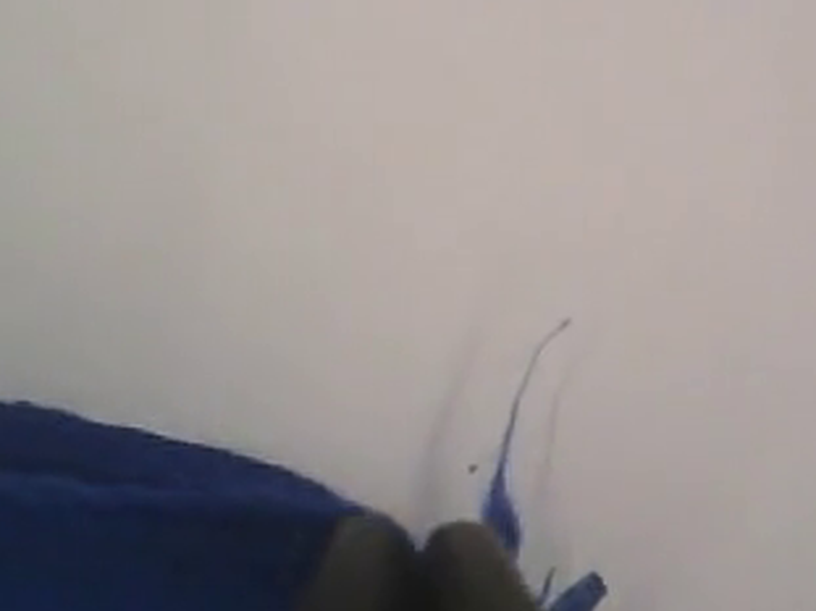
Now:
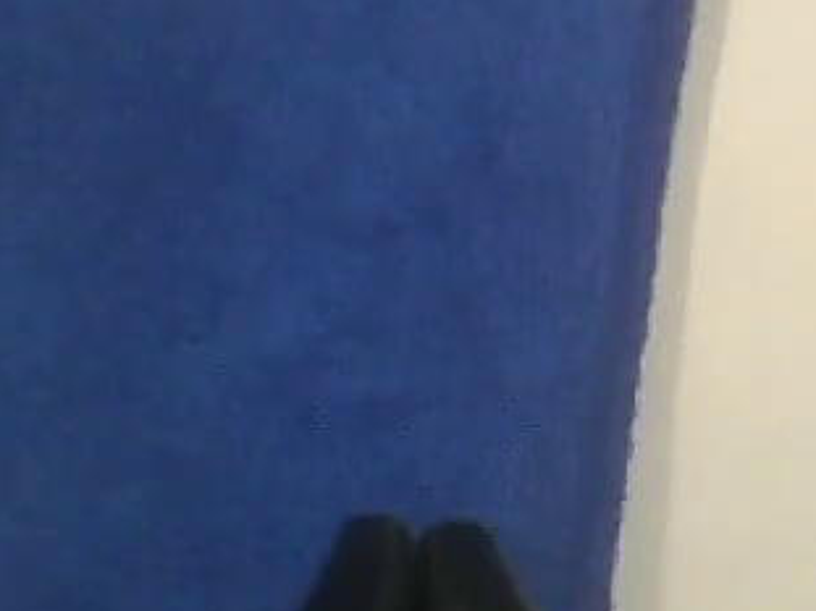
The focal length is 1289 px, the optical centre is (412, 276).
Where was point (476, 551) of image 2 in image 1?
on the gripper
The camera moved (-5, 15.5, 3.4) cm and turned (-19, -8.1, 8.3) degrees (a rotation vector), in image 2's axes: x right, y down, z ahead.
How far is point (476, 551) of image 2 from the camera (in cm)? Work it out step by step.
Same point in image 1: it moves with the camera, so can't triangulate
Depth by eye ≈ 10.8 cm
